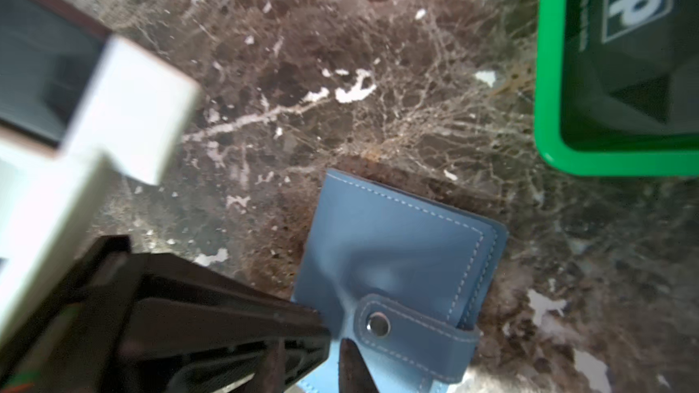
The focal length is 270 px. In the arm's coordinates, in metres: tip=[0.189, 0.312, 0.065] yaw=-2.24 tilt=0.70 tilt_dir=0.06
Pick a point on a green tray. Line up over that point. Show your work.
Green tray: at (631, 161)
Spot straight below the gripper: (344, 318)
Offset right in the picture: about 0.084 m
Offset up in the picture: about 0.059 m
Picture right, in the arm's axes = (cos(yaw), sin(yaw)) = (cos(-2.24), sin(-2.24)) = (-0.620, -0.784)
Picture up, in the arm's axes = (-sin(yaw), cos(yaw)) = (0.784, -0.620)
Move = offset right * picture right + offset up * picture up = 0.084 * (-0.620, -0.784) + 0.059 * (0.784, -0.620) = (-0.006, -0.102) m
New position = tip + move = (0.189, 0.312) + (-0.006, -0.102) = (0.183, 0.210) m
Distance to move = sqrt((-0.006)^2 + (-0.102)^2) = 0.102 m
Lined up before the move (within 0.02 m)? 0.102 >= 0.02, so no
